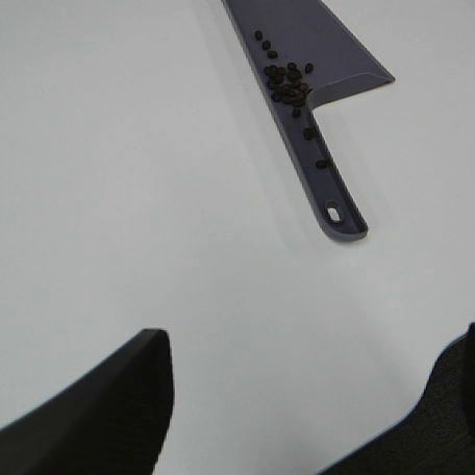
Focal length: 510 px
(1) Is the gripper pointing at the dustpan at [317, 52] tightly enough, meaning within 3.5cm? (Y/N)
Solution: N
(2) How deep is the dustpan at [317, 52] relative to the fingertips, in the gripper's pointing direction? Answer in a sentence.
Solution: In the gripper's forward direction, the gap from the tips to the dustpan at [317, 52] measures 380mm.
